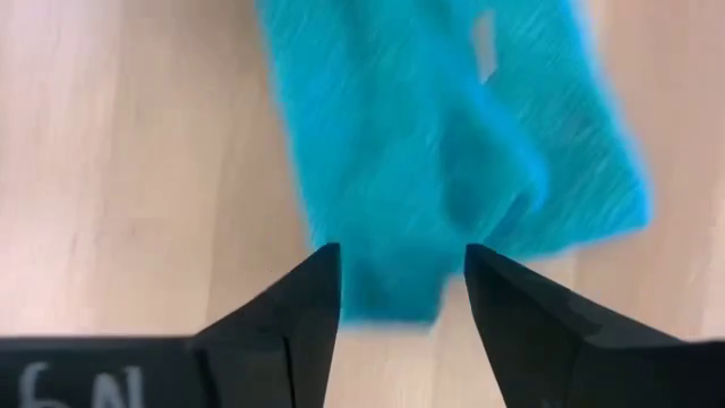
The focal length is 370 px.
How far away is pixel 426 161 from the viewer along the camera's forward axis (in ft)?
0.385

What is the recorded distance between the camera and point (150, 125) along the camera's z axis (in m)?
0.148

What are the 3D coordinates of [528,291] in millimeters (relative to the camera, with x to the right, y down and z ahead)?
(34, 18, 74)

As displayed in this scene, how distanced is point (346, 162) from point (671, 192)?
0.128 meters

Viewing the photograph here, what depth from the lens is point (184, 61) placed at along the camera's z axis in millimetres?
148

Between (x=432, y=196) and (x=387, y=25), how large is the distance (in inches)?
2.32

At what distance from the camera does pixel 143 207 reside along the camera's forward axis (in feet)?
0.485

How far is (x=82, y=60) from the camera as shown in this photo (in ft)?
0.490

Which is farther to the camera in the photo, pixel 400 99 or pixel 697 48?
pixel 697 48

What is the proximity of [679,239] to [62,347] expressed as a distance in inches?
7.30

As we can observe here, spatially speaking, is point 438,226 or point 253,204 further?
point 253,204

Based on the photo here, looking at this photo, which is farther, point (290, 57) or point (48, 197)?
point (48, 197)

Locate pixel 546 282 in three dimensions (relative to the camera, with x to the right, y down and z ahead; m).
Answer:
(0.040, 0.017, 0.079)

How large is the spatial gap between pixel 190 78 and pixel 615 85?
6.64 inches

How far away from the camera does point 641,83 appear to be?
14.2 centimetres

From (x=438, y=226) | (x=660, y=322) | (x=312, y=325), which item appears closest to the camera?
(x=312, y=325)

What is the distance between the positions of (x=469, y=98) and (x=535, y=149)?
28 mm

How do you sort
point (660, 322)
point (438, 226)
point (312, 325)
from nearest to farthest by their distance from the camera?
point (312, 325) < point (438, 226) < point (660, 322)

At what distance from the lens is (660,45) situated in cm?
14.2

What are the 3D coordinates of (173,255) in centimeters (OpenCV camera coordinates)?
(-7.6, 2.0, 14.7)

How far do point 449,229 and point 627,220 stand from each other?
0.066 metres

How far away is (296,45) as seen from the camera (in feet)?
0.404

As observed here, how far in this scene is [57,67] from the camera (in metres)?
0.150
